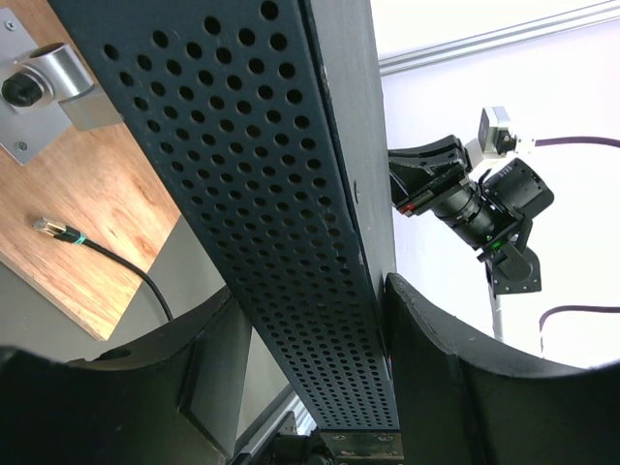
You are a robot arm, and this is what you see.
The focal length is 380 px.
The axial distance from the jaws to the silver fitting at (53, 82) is 20.1 centimetres.
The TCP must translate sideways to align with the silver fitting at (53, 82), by 21.2 centimetres left.
